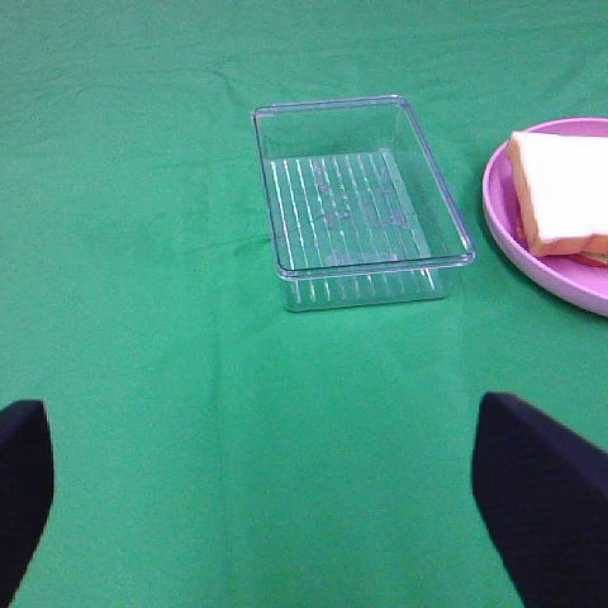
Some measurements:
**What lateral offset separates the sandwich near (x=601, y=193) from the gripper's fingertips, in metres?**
Right by 0.251 m

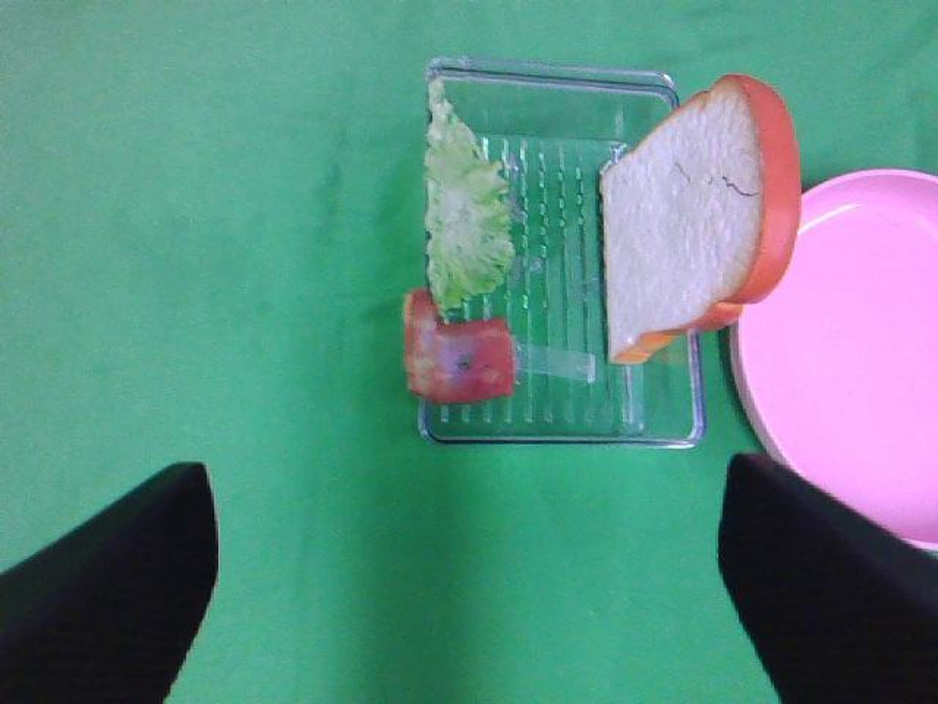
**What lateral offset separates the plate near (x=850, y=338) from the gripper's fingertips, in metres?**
Right by 0.223 m

